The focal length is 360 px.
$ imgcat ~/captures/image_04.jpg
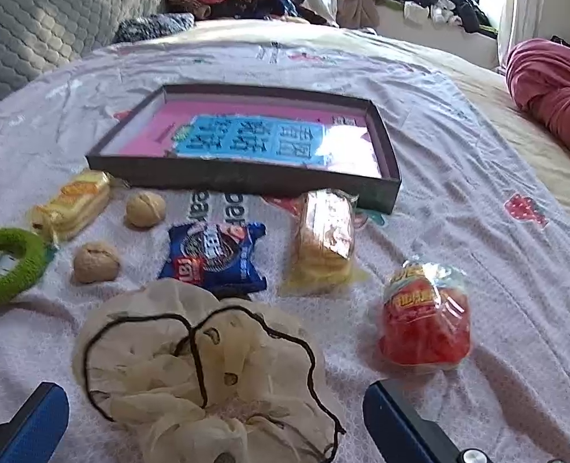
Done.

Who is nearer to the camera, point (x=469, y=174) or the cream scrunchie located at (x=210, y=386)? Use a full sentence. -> Out of point (x=469, y=174) and the cream scrunchie located at (x=210, y=386), closest to the camera is the cream scrunchie located at (x=210, y=386).
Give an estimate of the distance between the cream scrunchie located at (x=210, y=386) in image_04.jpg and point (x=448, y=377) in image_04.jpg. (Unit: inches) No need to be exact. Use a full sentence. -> Point (x=448, y=377) in image_04.jpg lies at a distance from the cream scrunchie located at (x=210, y=386) in image_04.jpg of about 5 inches.
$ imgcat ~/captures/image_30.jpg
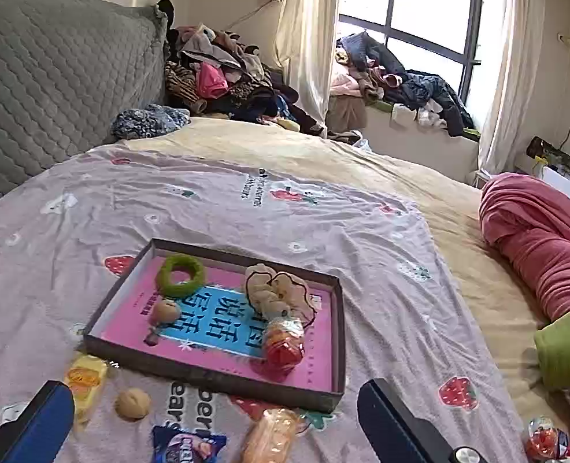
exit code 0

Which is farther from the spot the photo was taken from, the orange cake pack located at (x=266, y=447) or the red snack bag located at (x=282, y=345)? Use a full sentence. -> As for the orange cake pack located at (x=266, y=447) and the red snack bag located at (x=282, y=345), the farther away is the red snack bag.
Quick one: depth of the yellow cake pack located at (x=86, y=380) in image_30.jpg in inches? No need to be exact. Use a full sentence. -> Measured from the camera, the yellow cake pack located at (x=86, y=380) in image_30.jpg is 12 inches away.
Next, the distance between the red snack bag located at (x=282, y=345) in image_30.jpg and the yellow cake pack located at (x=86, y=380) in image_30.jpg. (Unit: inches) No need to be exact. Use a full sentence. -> The real-world distance between the red snack bag located at (x=282, y=345) in image_30.jpg and the yellow cake pack located at (x=86, y=380) in image_30.jpg is approximately 8 inches.
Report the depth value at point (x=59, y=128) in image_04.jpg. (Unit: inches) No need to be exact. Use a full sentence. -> The photo places point (x=59, y=128) in image_04.jpg at a depth of 17 inches.
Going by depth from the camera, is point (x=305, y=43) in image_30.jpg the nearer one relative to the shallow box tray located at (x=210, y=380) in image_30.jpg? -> nope
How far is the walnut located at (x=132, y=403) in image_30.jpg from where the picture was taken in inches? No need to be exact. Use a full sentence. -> Along the camera's viewing axis, the walnut located at (x=132, y=403) in image_30.jpg is 12 inches out.
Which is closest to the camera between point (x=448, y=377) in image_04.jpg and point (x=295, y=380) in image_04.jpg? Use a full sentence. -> The nearer to the camera, of point (x=448, y=377) in image_04.jpg and point (x=295, y=380) in image_04.jpg, is point (x=295, y=380) in image_04.jpg.
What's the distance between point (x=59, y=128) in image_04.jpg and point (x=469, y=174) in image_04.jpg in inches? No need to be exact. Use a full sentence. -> The Euclidean distance from point (x=59, y=128) in image_04.jpg to point (x=469, y=174) in image_04.jpg measures 22 inches.
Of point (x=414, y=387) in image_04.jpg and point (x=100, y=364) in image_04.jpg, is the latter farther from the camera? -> nope
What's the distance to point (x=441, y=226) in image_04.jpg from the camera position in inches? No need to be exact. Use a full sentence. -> From the lens, point (x=441, y=226) in image_04.jpg is about 12 inches away.
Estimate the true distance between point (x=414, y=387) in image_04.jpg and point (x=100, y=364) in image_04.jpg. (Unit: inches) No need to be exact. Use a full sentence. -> The 3D distance between point (x=414, y=387) in image_04.jpg and point (x=100, y=364) in image_04.jpg comes to 6 inches.
